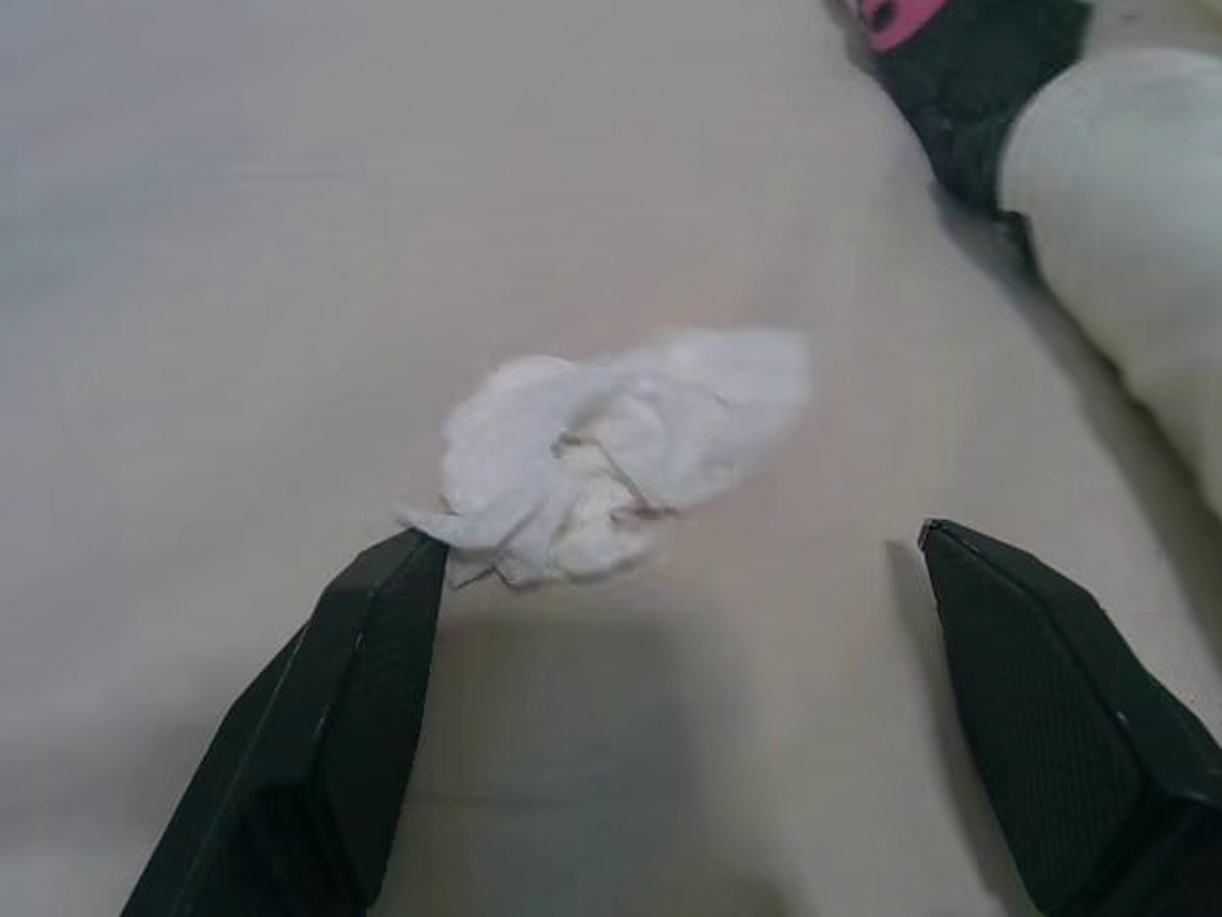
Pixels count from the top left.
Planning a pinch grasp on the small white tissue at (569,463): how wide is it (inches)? Around 2.0 inches, I'd say.
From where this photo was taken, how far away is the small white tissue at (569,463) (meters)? Close to 0.112 meters.
